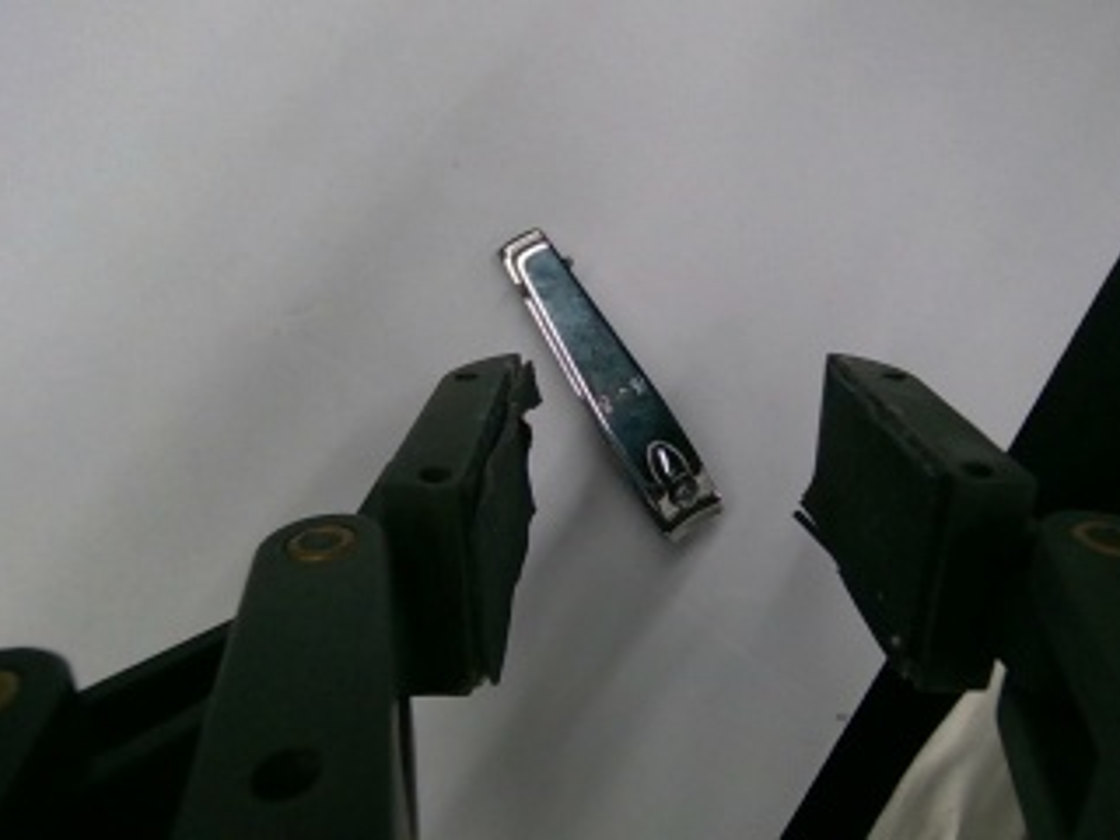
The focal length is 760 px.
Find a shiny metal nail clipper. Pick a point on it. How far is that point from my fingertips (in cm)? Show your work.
Where the fingertips would meet: pixel (694, 433), depth ≈ 11.2 cm
Shiny metal nail clipper: pixel (603, 372), depth ≈ 12.8 cm
Ahead = object depth − fingertip depth = 12.8 − 11.2 = 1.6 cm
Right of the fingertips ≈ -1.4 cm
Down from the fingertips ≈ -1.0 cm
Total distance = √(ahead² + right² + down²) = √(1.6² + (-1.4)² + (-1.0)²) = 2.3 cm
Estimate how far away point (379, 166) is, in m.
0.13
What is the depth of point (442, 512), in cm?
7.3
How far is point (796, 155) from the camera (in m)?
0.14
